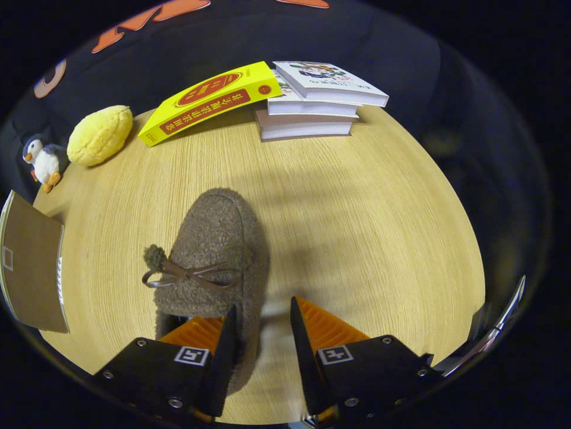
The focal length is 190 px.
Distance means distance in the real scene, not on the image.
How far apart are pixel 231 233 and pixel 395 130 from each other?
15.95 inches

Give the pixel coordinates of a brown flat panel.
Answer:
[31, 268]

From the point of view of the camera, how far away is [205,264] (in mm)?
130

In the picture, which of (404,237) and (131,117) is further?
(131,117)

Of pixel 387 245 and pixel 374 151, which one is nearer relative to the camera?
pixel 387 245

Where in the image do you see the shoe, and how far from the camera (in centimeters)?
(215, 262), 13.2 centimeters

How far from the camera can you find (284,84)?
0.294 m

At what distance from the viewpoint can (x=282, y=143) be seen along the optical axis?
28.8 cm

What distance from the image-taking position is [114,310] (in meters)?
0.151

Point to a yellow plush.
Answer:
(99, 134)

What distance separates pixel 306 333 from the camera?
0.089 m

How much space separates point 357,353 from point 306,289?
130 mm

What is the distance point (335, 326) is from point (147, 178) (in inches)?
12.91

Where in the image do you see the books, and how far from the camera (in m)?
[319,94], 0.244 m

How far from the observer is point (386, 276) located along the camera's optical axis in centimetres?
19.5

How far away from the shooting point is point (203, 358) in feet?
0.183

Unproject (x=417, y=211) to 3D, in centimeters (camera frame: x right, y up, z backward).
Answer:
(19.1, 0.8, -23.6)

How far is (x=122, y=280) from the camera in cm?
17.6

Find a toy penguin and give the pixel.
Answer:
(43, 161)

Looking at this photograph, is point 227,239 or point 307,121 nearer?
point 227,239

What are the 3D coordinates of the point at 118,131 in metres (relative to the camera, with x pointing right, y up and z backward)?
(-0.329, 0.201, -0.251)

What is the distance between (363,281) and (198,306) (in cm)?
16.9
